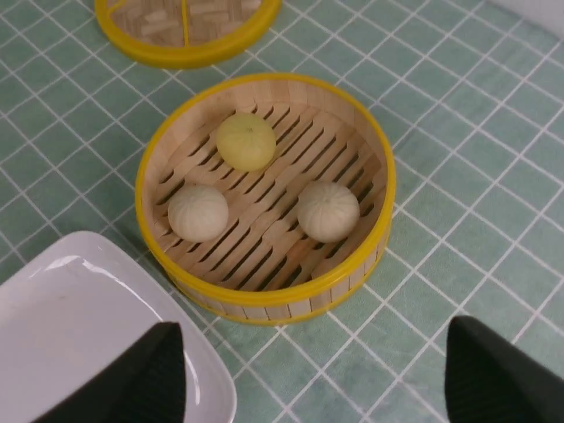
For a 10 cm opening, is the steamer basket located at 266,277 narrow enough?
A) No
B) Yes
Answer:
A
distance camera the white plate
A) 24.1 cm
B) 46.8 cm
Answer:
B
